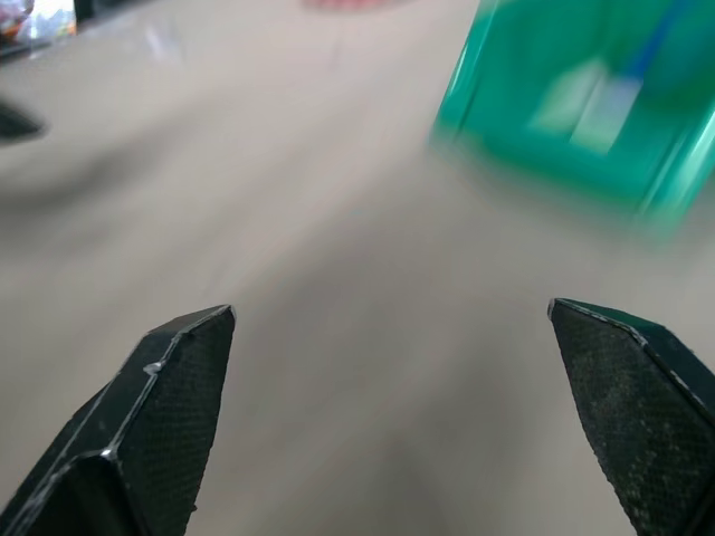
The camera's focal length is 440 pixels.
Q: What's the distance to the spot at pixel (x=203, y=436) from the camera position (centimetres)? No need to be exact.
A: 8 centimetres.
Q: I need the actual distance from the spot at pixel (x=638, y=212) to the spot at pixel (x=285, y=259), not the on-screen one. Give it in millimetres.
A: 150 millimetres.
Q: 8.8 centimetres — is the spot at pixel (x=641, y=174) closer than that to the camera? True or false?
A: False.
